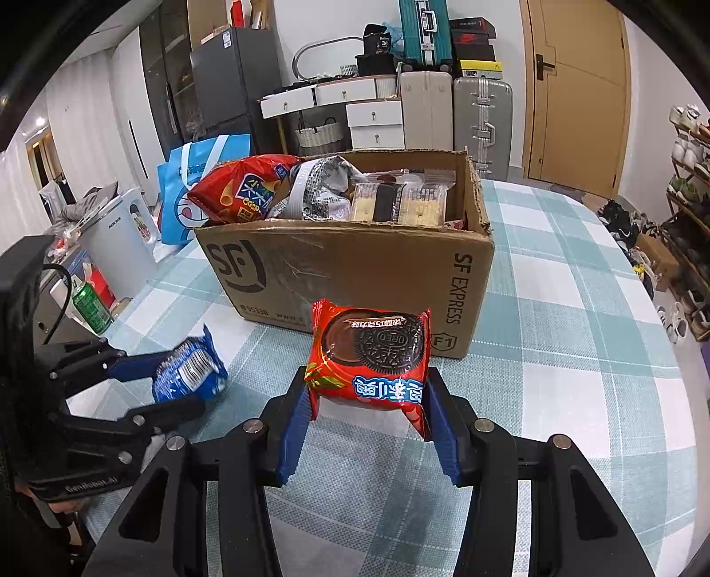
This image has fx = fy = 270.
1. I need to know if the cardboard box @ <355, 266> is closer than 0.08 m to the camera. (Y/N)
N
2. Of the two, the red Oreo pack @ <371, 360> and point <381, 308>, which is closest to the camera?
the red Oreo pack @ <371, 360>
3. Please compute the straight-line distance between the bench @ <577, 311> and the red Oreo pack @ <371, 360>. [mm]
250 mm
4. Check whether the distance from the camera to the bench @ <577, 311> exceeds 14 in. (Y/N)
N
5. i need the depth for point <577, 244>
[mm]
311 mm
